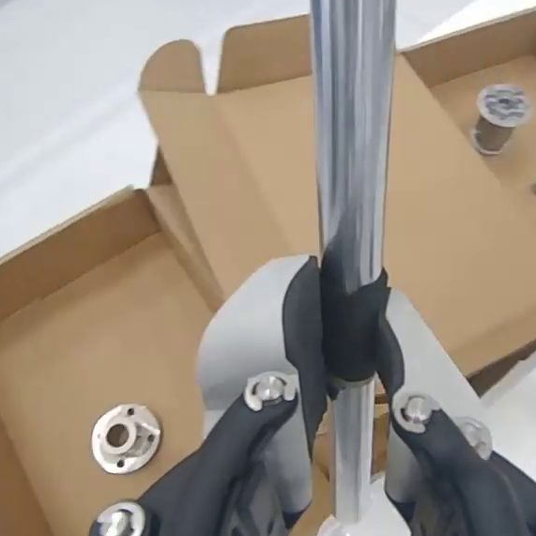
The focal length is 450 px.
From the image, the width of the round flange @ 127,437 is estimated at 6 centimeters.
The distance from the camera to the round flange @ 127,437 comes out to 38 centimeters.
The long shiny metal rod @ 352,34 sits 9 centimeters from the camera.
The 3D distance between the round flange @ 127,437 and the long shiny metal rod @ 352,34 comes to 38 centimeters.
